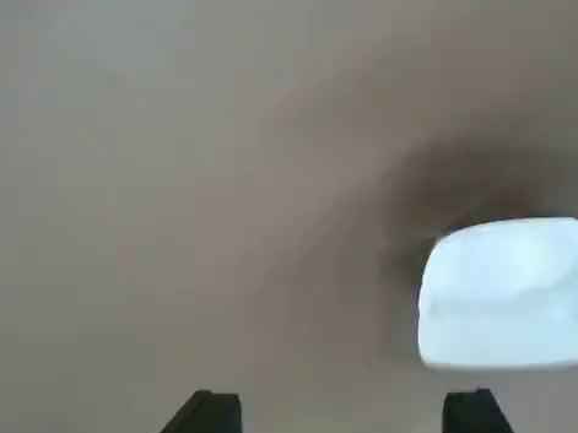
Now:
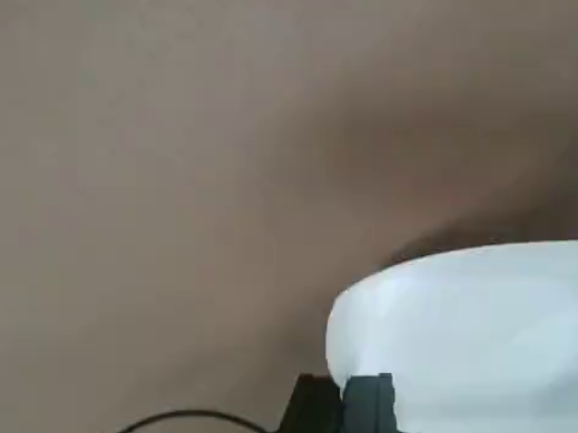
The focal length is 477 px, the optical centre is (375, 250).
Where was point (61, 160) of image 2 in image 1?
[282, 180]
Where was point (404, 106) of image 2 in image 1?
[462, 152]
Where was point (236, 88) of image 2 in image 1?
[380, 144]
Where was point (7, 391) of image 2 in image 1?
[222, 312]
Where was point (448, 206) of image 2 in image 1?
[481, 201]
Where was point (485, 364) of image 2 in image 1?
[497, 285]
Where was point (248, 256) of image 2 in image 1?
[374, 229]
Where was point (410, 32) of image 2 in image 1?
[468, 117]
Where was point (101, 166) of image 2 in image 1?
[303, 183]
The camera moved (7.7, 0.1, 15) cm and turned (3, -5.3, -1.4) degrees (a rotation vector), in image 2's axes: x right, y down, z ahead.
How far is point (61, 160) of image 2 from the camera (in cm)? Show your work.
Match in image 1: (282, 180)
Lens distortion: small
Without the rotation = (282, 180) rotated by (-3, 5.3, 1.4) degrees = (329, 204)
Parallax in x = 329 - 61 = 268 px
Pixels from centre = 329 - 375 = -46 px
Depth = (focal length · move right - pixels from centre · move ahead) / parallax = (477 · 7.7 - (-46) · 15) / 268 = (3672.9 - (-690)) / 268 = 4362.9 / 268 = 16.3 cm
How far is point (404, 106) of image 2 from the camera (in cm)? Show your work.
Match in image 1: (462, 152)
Lens distortion: small
Without the rotation = (462, 152) rotated by (-3, 5.3, 1.4) degrees = (510, 179)
Parallax in x = 510 - 404 = 106 px
Pixels from centre = 510 - 375 = 135 px
Depth = (focal length · move right - pixels from centre · move ahead) / parallax = (477 · 7.7 - 135 · 15) / 106 = (3672.9 - 2025) / 106 = 1647.9 / 106 = 15.5 cm
